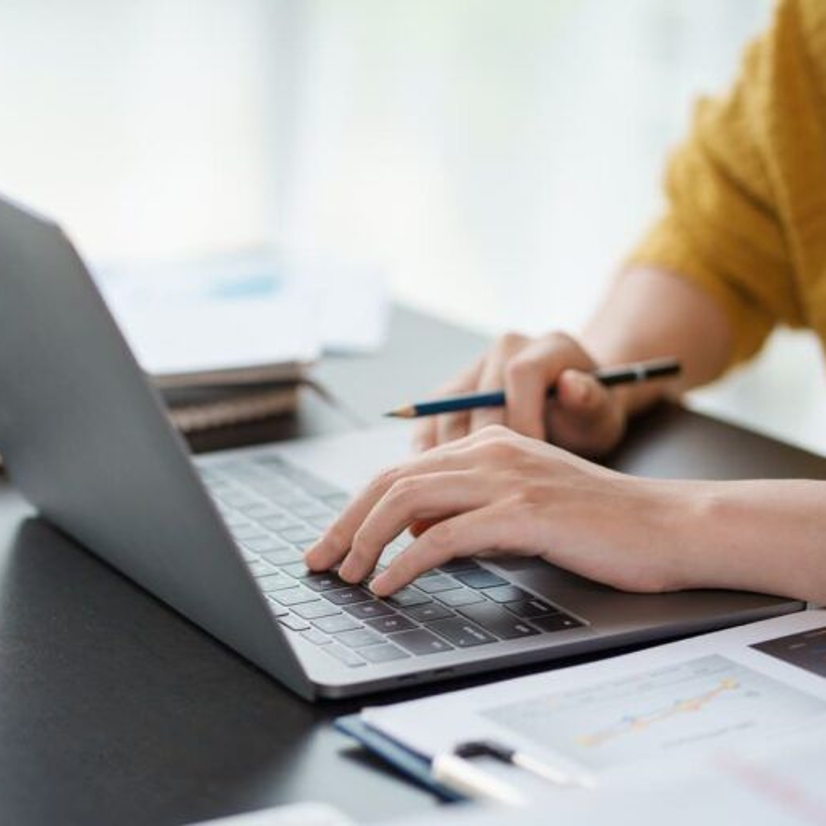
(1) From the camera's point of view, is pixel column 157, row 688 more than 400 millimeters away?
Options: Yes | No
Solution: Yes
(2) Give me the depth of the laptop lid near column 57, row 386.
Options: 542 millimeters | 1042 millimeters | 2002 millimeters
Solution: 1042 millimeters
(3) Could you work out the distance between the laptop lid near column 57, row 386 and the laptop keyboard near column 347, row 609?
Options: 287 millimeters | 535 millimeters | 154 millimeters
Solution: 154 millimeters
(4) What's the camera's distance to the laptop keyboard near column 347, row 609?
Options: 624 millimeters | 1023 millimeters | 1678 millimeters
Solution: 1023 millimeters
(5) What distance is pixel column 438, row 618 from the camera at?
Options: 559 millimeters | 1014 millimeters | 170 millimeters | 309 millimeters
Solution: 1014 millimeters
